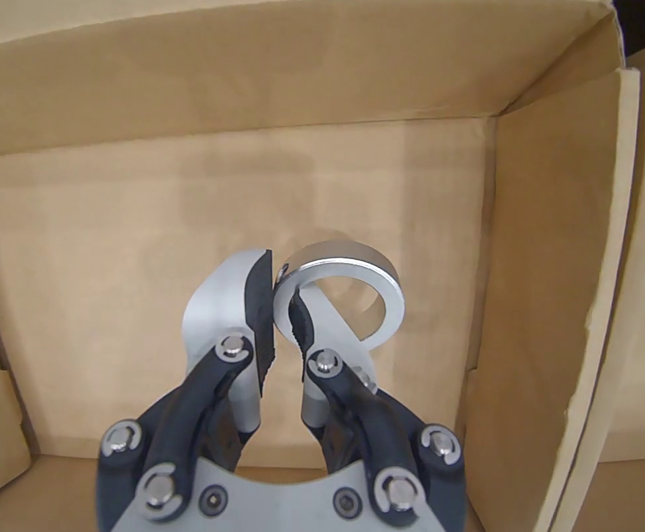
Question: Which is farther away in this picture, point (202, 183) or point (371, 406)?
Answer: The more distant is point (202, 183).

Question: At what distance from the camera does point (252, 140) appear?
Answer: That's 15.4 cm.

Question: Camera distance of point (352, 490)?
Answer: It's 6.0 cm away.

